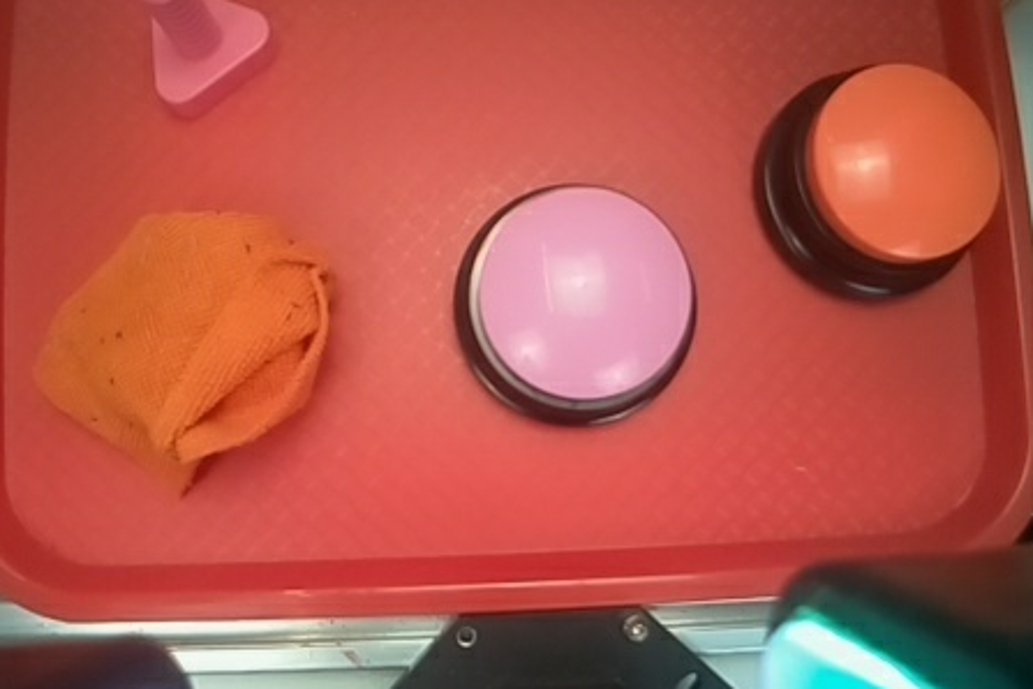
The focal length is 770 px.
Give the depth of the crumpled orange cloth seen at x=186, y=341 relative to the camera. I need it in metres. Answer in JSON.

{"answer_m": 0.252}

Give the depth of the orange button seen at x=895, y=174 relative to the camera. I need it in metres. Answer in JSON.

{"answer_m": 0.256}

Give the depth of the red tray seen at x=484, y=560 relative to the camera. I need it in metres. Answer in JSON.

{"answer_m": 0.279}

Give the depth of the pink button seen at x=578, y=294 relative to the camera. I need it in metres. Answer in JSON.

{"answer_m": 0.255}

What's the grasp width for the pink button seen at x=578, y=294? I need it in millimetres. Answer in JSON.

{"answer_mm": 80}

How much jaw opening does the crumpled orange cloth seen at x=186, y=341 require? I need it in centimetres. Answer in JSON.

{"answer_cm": 9.8}

